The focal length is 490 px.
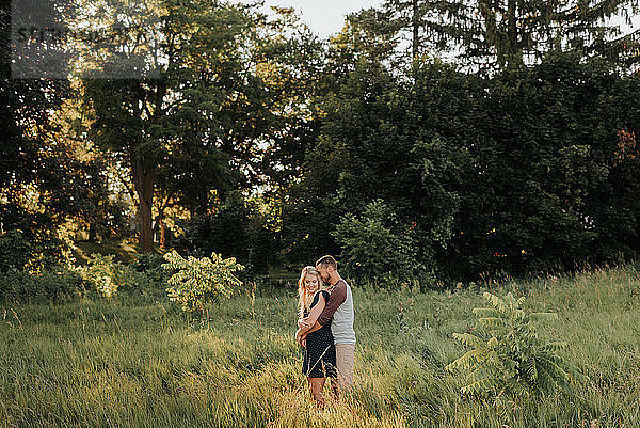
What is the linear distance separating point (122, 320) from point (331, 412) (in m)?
6.68

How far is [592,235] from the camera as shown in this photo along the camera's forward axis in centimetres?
1411

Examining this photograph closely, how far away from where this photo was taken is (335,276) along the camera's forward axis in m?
5.33

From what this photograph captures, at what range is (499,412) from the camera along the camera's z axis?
13.2 feet

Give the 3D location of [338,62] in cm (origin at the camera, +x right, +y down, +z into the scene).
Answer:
(92, -744, 2392)

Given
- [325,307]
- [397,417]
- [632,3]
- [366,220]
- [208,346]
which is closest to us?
[397,417]

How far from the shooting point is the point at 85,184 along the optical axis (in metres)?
17.4

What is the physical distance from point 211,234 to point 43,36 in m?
8.76

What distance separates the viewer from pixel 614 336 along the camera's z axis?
668cm

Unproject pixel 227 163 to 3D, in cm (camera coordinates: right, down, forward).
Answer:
(-453, -246, 2392)

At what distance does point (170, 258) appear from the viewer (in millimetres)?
9805

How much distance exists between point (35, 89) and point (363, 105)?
10.3 meters

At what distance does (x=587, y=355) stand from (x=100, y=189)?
17.1 m

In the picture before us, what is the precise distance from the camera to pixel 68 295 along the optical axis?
12172 millimetres

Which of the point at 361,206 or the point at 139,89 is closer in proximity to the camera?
the point at 361,206

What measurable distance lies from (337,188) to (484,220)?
184 inches

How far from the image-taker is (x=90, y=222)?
17672 mm

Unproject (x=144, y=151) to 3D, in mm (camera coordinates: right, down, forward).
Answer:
(-7855, -2817, 21812)

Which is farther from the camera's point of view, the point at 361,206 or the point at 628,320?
the point at 361,206

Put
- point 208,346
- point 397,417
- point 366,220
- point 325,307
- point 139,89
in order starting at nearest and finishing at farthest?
point 397,417, point 325,307, point 208,346, point 366,220, point 139,89

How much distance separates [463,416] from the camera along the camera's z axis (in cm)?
400

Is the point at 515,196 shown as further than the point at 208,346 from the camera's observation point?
Yes

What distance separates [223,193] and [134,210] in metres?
13.0
